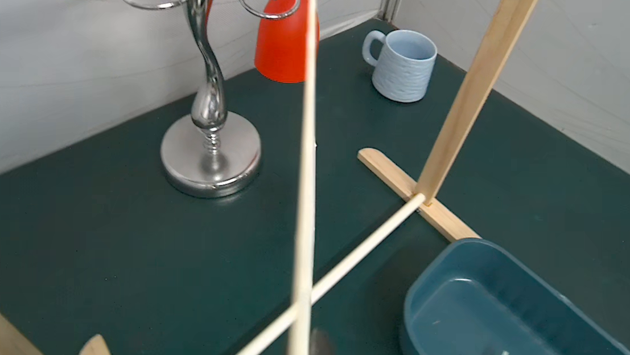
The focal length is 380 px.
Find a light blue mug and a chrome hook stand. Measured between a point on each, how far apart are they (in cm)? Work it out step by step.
Light blue mug: pixel (403, 64), depth ~ 65.2 cm
Chrome hook stand: pixel (210, 164), depth ~ 52.9 cm
Offset across the image ~ 33.6 cm
Depth offset = 65.2 - 52.9 = 12.3 cm
Straight-line distance = sqrt(offset across the image**2 + depth offset**2) = sqrt(33.6**2 + 12.3**2) = 35.8 cm
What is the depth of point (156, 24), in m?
0.543
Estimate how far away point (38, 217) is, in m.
0.463
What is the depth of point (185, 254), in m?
0.458
